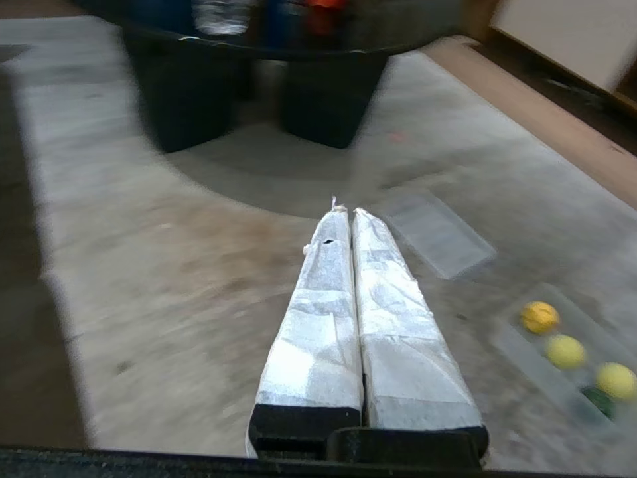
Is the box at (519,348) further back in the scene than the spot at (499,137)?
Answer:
no
